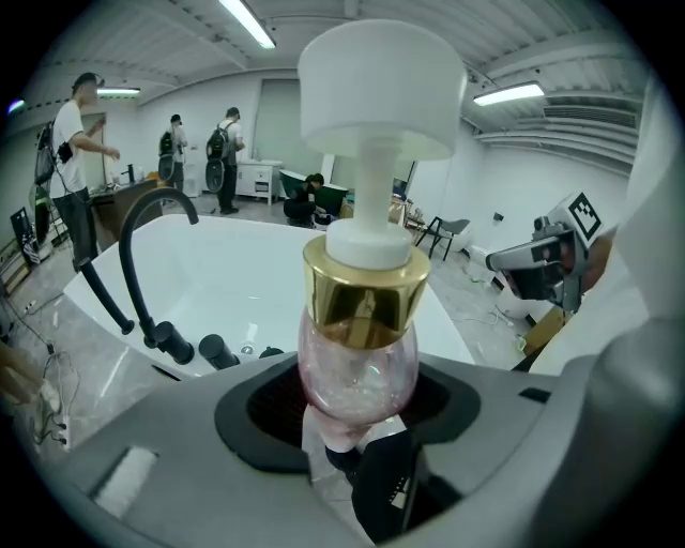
* **measured depth of the spot at <195, 304>:** 0.74 metres
* **the spot at <307, 181>–the spot at <458, 265> distance:** 2.83 metres
* **depth reading for the spot at <452, 163>:** 2.73 metres
